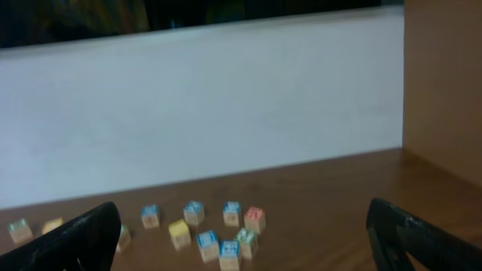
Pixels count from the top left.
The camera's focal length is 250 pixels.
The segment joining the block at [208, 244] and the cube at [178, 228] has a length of 3 in.
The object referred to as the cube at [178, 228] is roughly 2 in long.
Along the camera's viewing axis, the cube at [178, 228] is 17 in out.
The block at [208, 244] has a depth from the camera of 16 in.
